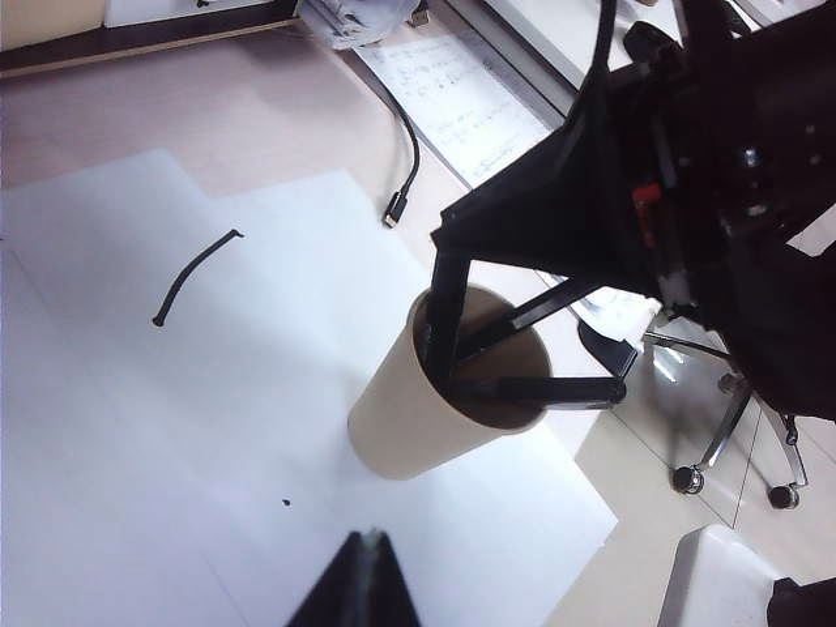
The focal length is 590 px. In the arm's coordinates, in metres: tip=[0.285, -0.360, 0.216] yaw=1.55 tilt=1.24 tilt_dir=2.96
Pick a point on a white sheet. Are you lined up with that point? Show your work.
White sheet: pixel (132, 431)
Where the gripper would land if it went straight down: below the image
Error right in the image ≈ -0.050 m
Error up in the image ≈ 0.094 m
Image right, in the arm's axes = (cos(yaw), sin(yaw)) = (cos(1.55), sin(1.55)) = (0.021, 1.000)
Image up, in the arm's axes = (-sin(yaw), cos(yaw)) = (-1.000, 0.021)
Move = error right * image right + error up * image up = -0.050 * (0.021, 1.000) + 0.094 * (-1.000, 0.021) = (-0.095, -0.048) m
Goal = tip + move = (0.285, -0.360) + (-0.095, -0.048) = (0.190, -0.408) m
Distance to move = sqrt((-0.095)^2 + (-0.048)^2) = 0.106 m
Lined up (within 0.02 m)? 0.106 >= 0.02, so no
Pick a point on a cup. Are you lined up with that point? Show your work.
Cup: pixel (399, 431)
Where the gripper would land if it went straight down: below the image
Error right in the image ≈ 0.057 m
Error up in the image ≈ 0.098 m
Image right, in the arm's axes = (cos(yaw), sin(yaw)) = (cos(1.55), sin(1.55)) = (0.021, 1.000)
Image up, in the arm's axes = (-sin(yaw), cos(yaw)) = (-1.000, 0.021)
Move = error right * image right + error up * image up = 0.057 * (0.021, 1.000) + 0.098 * (-1.000, 0.021) = (-0.097, 0.059) m
Goal = tip + move = (0.285, -0.360) + (-0.097, 0.059) = (0.188, -0.301) m
Distance to move = sqrt((-0.097)^2 + 0.059^2) = 0.114 m
Lined up (within 0.02 m)? 0.114 >= 0.02, so no
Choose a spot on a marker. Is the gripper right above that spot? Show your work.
Marker: pixel (544, 389)
Where the gripper would land if it went straight down: below the image
Error right in the image ≈ 0.100 m
Error up in the image ≈ 0.105 m
Image right, in the arm's axes = (cos(yaw), sin(yaw)) = (cos(1.55), sin(1.55)) = (0.021, 1.000)
Image up, in the arm's axes = (-sin(yaw), cos(yaw)) = (-1.000, 0.021)
Move = error right * image right + error up * image up = 0.100 * (0.021, 1.000) + 0.105 * (-1.000, 0.021) = (-0.103, 0.102) m
Goal = tip + move = (0.285, -0.360) + (-0.103, 0.102) = (0.182, -0.258) m
Distance to move = sqrt((-0.103)^2 + 0.102^2) = 0.145 m
Lined up (within 0.02 m)? 0.145 >= 0.02, so no
